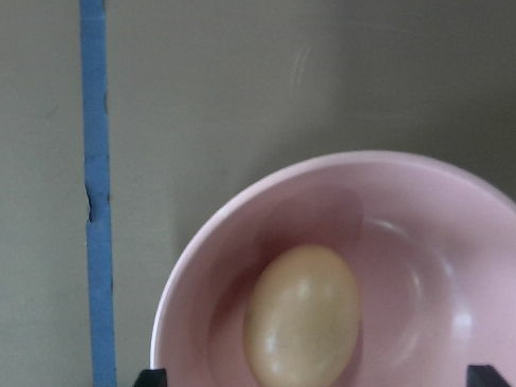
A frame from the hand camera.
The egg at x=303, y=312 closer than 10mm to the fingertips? No.
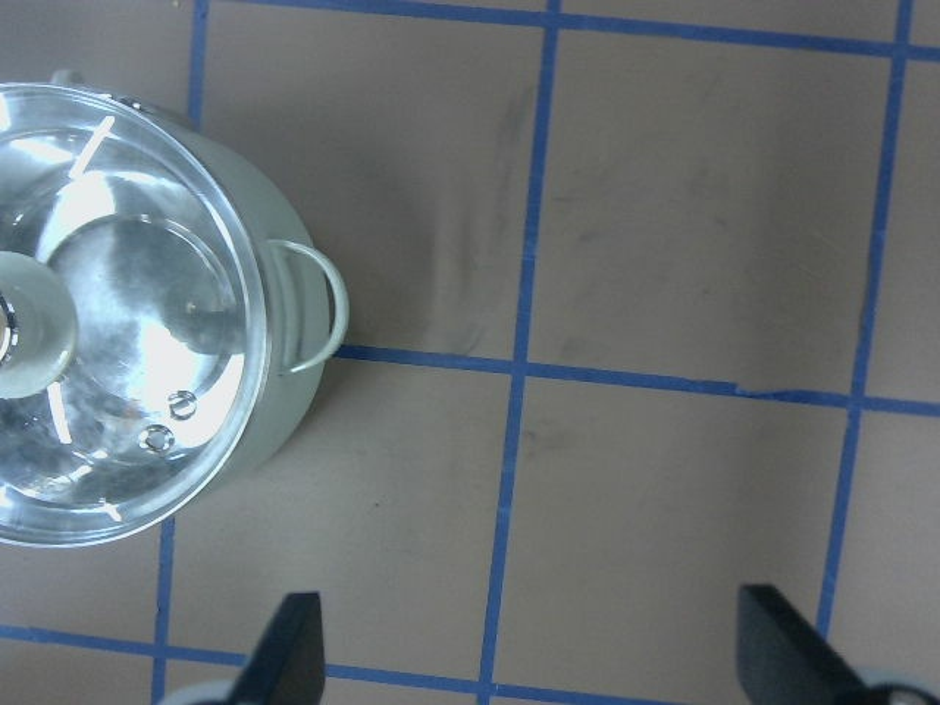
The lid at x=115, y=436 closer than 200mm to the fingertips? No.
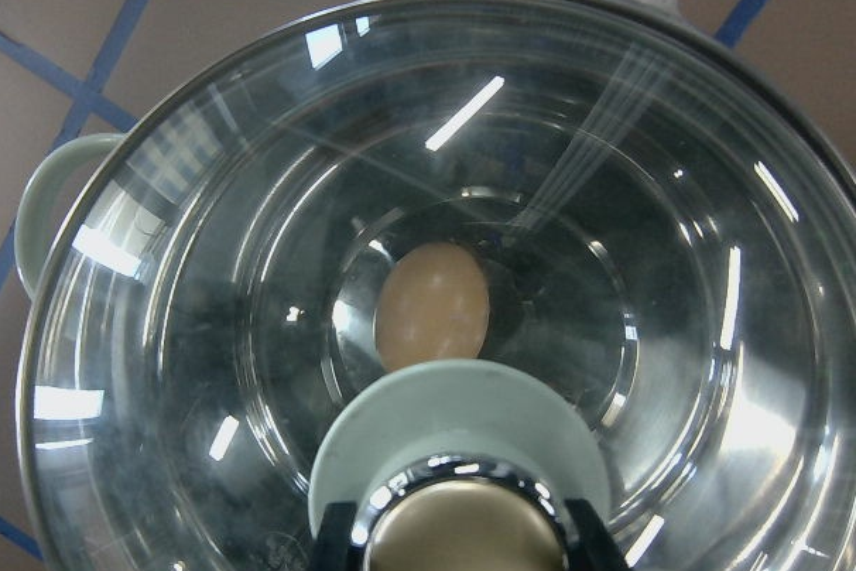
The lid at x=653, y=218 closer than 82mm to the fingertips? No.
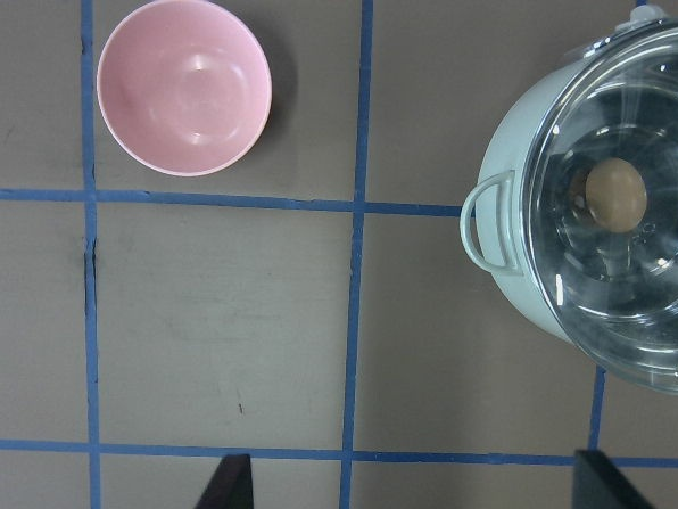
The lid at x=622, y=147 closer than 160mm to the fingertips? No.
